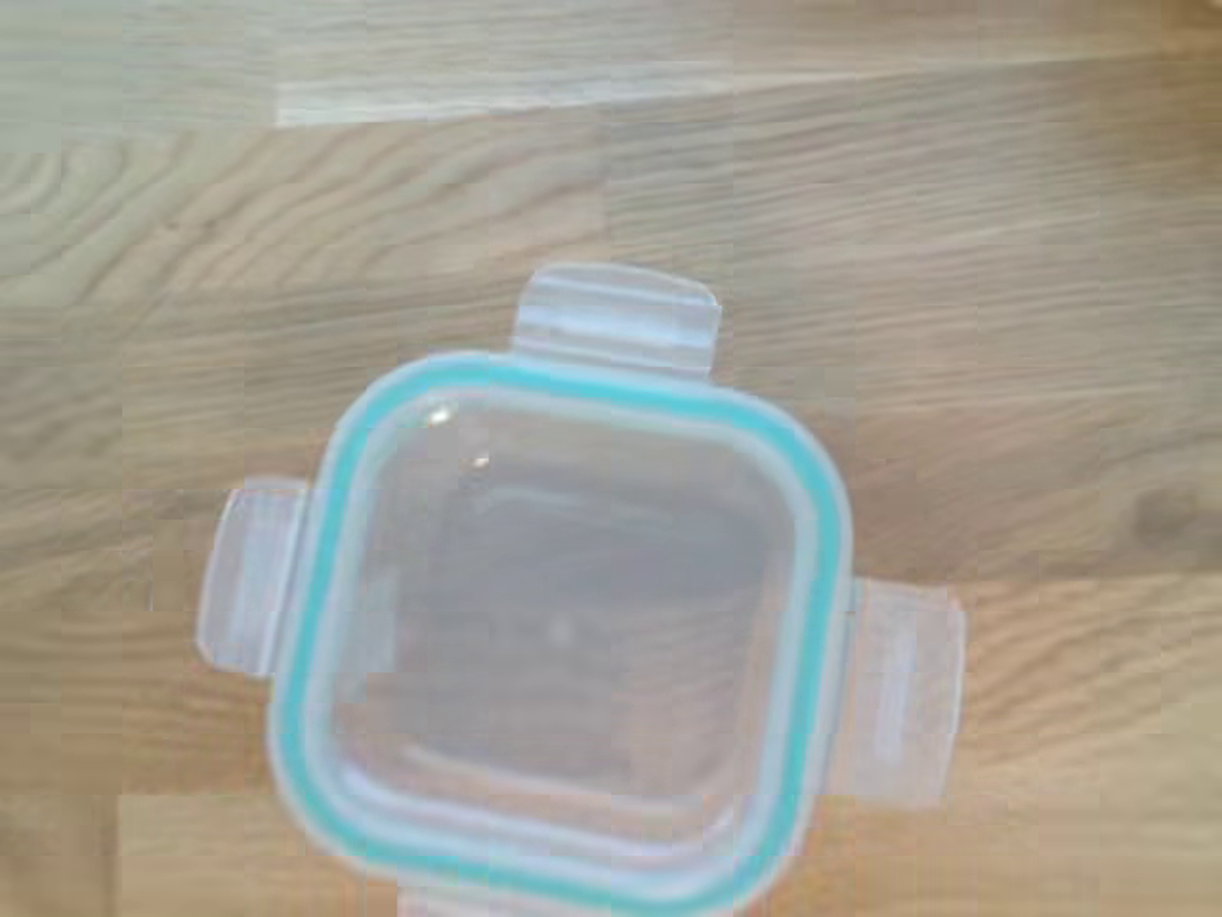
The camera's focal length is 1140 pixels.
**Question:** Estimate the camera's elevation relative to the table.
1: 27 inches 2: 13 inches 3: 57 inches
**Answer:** 2

